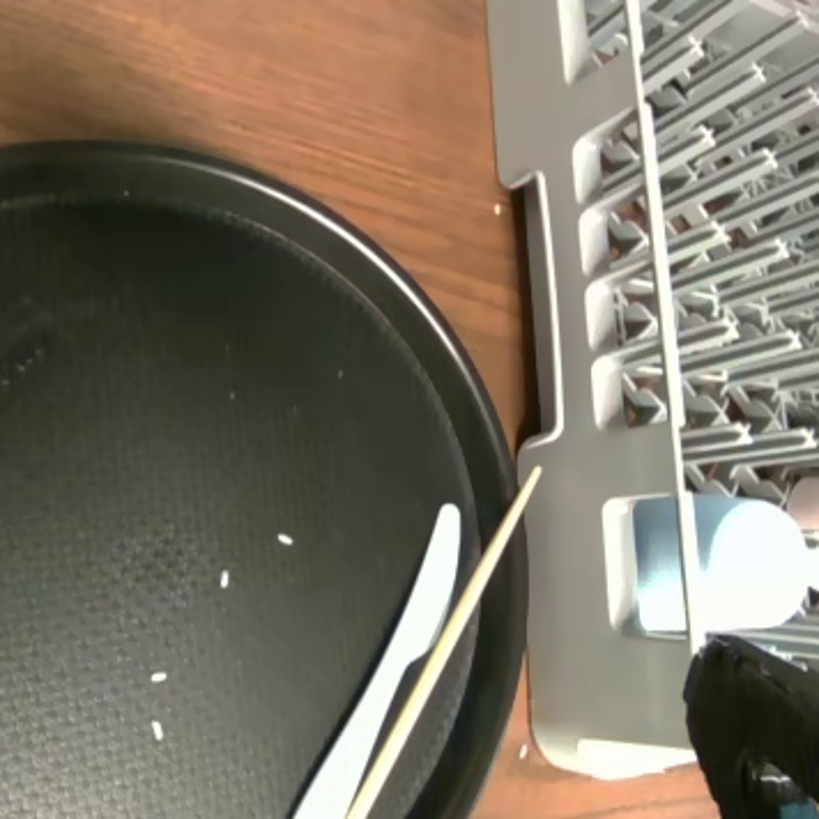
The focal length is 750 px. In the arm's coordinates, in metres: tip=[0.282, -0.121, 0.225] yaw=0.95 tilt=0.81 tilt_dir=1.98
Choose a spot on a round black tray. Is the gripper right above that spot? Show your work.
Round black tray: at (58, 346)
Going straight down, the gripper lands at: (59, 606)
Offset right in the picture ≈ -0.009 m
Offset up in the picture ≈ 0.105 m
Picture right, in the arm's axes = (cos(yaw), sin(yaw)) = (cos(0.95), sin(0.95)) = (0.582, 0.813)
Picture up, in the arm's axes = (-sin(yaw), cos(yaw)) = (-0.813, 0.582)
Move = offset right × picture right + offset up × picture up = -0.009 × (0.582, 0.813) + 0.105 × (-0.813, 0.582) = (-0.091, 0.054) m
New position = tip + move = (0.282, -0.121) + (-0.091, 0.054) = (0.191, -0.067) m
Distance to move = √((-0.091)² + 0.054²) = 0.106 m
Lined up (within 0.02 m)? 0.106 ≥ 0.02, so no
